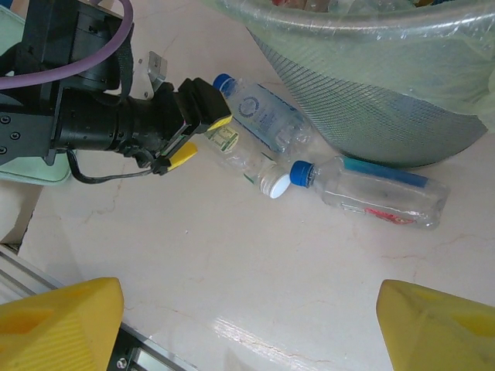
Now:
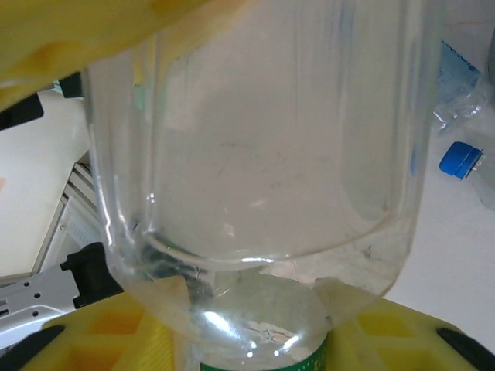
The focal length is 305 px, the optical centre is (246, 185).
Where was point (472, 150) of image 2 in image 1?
[306, 164]
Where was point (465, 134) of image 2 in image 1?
[308, 155]
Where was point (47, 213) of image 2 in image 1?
out of view
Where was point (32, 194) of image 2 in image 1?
out of view
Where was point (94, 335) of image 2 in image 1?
on the gripper
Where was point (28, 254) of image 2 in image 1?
out of view
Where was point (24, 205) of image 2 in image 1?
out of view
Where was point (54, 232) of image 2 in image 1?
out of view
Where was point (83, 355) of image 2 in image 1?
on the gripper
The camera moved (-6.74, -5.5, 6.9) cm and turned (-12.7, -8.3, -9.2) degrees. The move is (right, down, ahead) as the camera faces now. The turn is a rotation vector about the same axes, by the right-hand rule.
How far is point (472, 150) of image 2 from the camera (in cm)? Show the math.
In image 1: (306, 164)
Lens distortion: small
Corrected for the turn = (306, 164) rotated by (12.7, 8.3, 9.2) degrees = (365, 106)
Disparity in x = 365 - 472 = -107 px
Pixels from centre = 365 - 246 = 119 px
Depth = (focal length × move right - pixels from centre × move ahead) / disparity = (305 × (-6.74) - 119 × 6.9) / (-107) = (-2055.7 - 821.1) / (-107) = -2876.8 / (-107) = 26.9 cm
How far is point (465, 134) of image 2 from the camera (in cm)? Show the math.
In image 1: (308, 155)
Lens distortion: small
Corrected for the turn = (308, 155) rotated by (12.7, 8.3, 9.2) degrees = (370, 97)
Disparity in x = 370 - 465 = -95 px
Pixels from centre = 370 - 246 = 124 px
Depth = (focal length × move right - pixels from centre × move ahead) / disparity = (305 × (-6.74) - 124 × 6.9) / (-95) = (-2055.7 - 855.6) / (-95) = -2911.3 / (-95) = 30.6 cm
